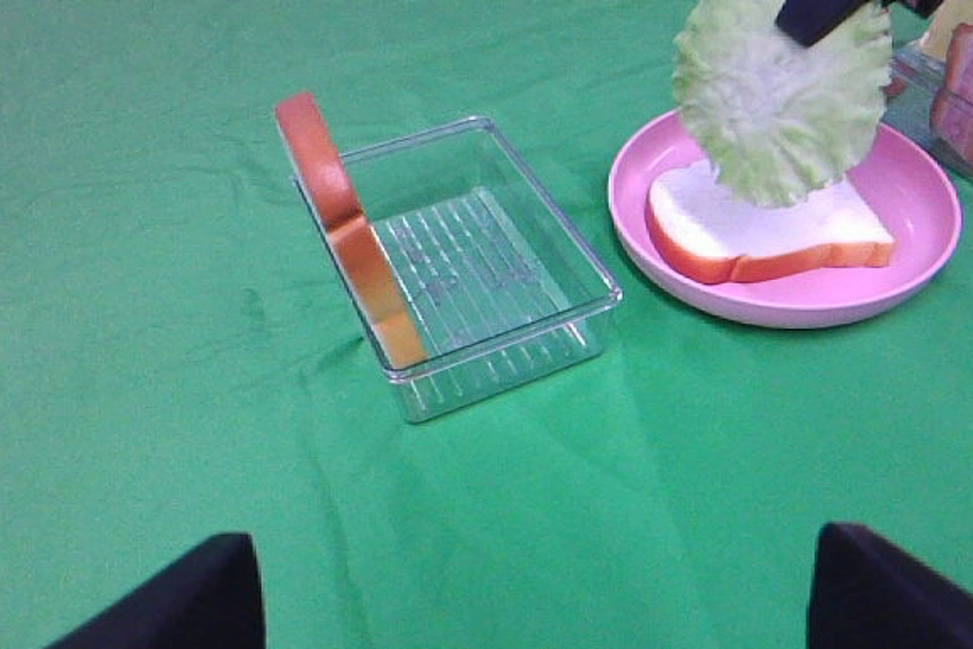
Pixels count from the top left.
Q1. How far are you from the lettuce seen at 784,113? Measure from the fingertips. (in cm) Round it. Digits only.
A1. 37

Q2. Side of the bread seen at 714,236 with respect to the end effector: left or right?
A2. right

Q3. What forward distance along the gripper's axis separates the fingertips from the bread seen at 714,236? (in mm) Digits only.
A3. 392

